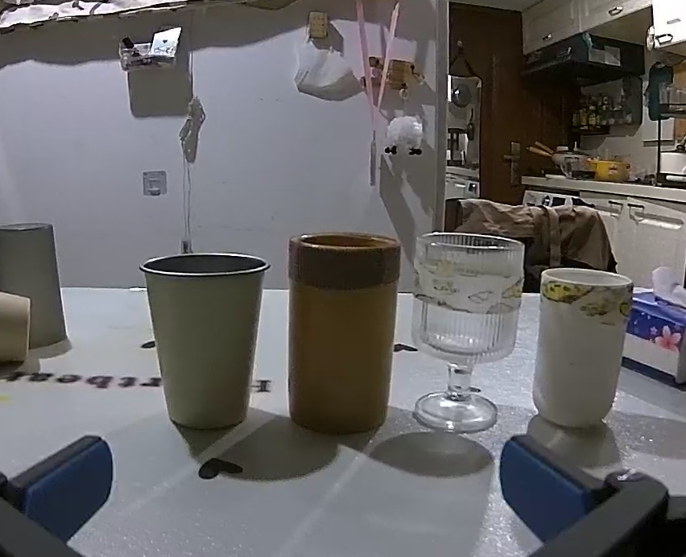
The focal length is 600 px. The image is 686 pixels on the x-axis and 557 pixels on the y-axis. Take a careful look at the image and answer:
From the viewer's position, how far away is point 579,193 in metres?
2.78

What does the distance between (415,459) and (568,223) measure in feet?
3.94

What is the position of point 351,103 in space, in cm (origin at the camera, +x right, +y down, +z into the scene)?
(2.2, -40.5, 135.0)

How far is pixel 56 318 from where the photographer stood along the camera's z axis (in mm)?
538

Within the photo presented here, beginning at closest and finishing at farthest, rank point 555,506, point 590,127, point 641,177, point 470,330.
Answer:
1. point 555,506
2. point 470,330
3. point 641,177
4. point 590,127

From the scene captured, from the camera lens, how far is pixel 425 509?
290mm

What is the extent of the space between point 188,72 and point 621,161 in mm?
2522

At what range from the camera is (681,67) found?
225.8cm

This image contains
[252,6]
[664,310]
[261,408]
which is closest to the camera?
[261,408]

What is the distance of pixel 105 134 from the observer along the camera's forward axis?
51.54 inches

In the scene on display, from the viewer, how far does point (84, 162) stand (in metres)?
1.32

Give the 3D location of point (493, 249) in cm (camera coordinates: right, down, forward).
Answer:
(9.4, -1.8, 36.6)

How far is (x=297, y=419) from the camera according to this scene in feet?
1.28

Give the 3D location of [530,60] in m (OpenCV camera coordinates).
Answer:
(1.137, -1.311, 3.334)

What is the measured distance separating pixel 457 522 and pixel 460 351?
126 mm

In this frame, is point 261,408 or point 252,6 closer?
point 261,408

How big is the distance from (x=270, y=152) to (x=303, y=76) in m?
0.19

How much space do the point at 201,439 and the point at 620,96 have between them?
130.29 inches

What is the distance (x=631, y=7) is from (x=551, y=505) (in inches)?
107.19

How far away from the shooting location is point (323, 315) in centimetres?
36.4

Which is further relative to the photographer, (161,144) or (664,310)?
(161,144)

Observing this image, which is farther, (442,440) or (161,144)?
(161,144)

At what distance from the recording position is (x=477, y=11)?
334.9cm
